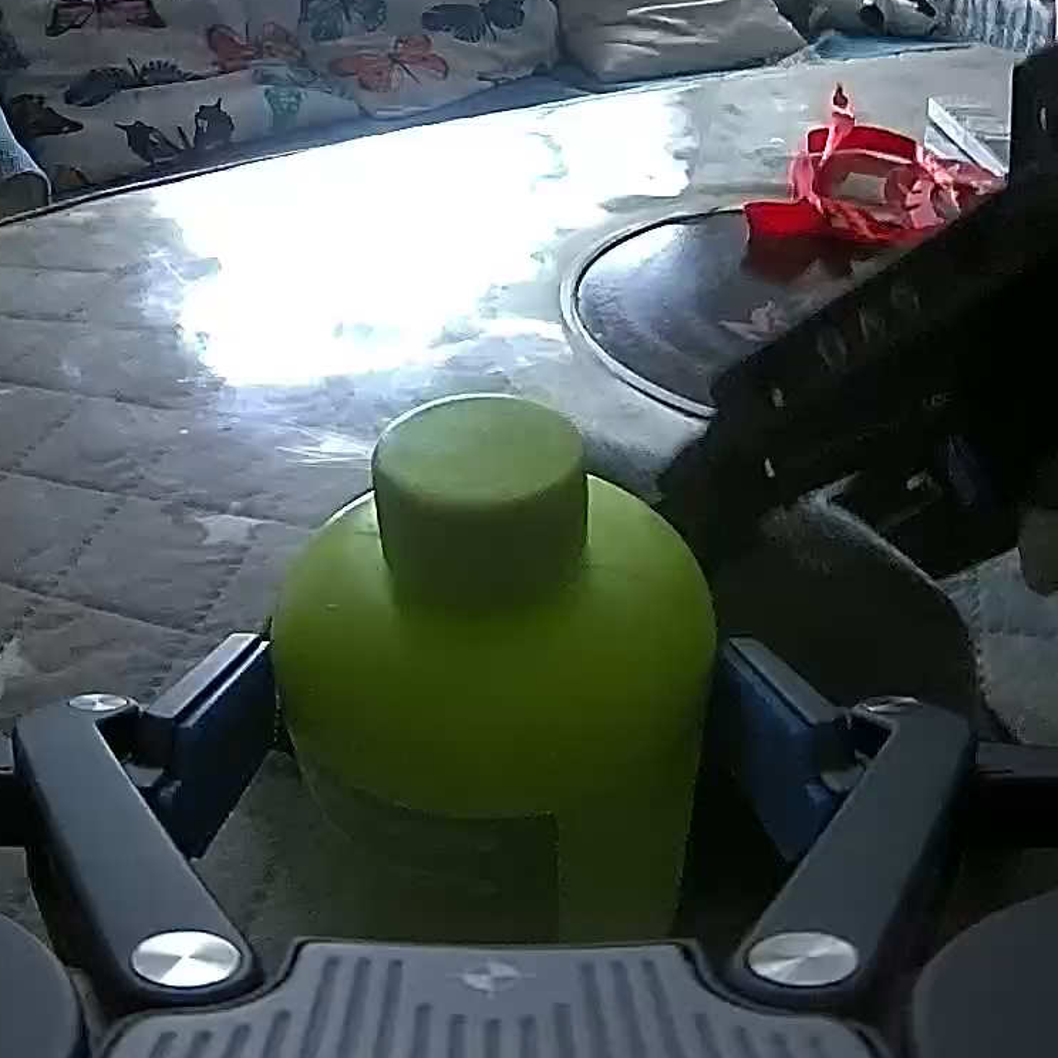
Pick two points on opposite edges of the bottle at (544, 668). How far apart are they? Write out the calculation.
Actual size ≈ 4.9 cm
Edges: (273, 664), (713, 671)
Size in the image = √((713 − 273)² + (671 − 664)²) = 440 px
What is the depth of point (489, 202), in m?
0.507
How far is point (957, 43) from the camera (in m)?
2.235
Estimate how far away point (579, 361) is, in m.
0.372
